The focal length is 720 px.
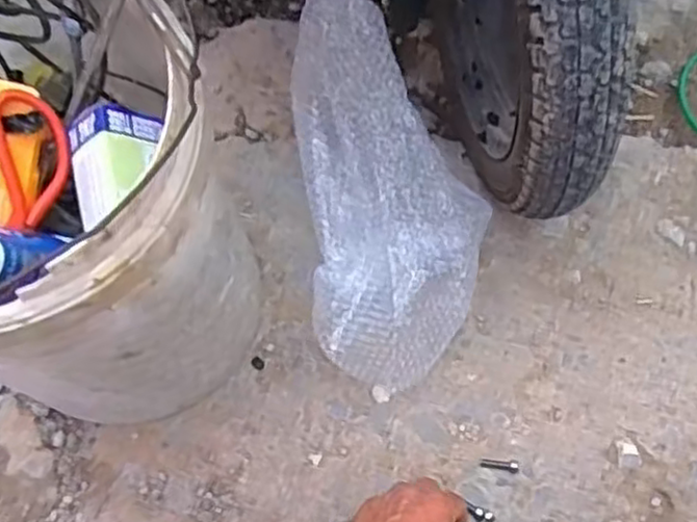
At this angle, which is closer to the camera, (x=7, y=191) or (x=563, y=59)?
(x=563, y=59)

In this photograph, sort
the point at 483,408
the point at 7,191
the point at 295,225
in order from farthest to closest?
the point at 295,225 → the point at 483,408 → the point at 7,191

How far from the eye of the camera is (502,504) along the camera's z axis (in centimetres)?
67.7

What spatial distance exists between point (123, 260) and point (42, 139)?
0.18 meters

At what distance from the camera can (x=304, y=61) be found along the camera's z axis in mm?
762

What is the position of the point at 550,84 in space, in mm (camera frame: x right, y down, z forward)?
(145, -125, 514)

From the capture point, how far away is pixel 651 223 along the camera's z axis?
0.80 m

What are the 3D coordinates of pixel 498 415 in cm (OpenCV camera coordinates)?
(15.4, 15.9, 71.8)

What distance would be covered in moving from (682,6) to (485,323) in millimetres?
544

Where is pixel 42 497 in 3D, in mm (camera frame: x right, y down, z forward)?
(-302, 236, 728)

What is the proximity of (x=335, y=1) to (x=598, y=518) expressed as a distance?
0.57 metres

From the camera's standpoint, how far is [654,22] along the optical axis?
94.5 centimetres

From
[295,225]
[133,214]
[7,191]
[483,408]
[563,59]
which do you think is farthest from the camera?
[295,225]

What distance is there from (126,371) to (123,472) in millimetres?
187

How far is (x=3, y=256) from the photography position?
18.07 inches

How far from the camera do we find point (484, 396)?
72.8 centimetres

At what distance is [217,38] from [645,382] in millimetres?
702

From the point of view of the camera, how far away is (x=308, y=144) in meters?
0.76

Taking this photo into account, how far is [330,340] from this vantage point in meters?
0.71

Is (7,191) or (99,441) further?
(99,441)

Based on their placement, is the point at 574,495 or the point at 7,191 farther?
the point at 574,495

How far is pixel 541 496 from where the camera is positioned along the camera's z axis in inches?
26.76

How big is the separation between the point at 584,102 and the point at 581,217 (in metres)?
0.32
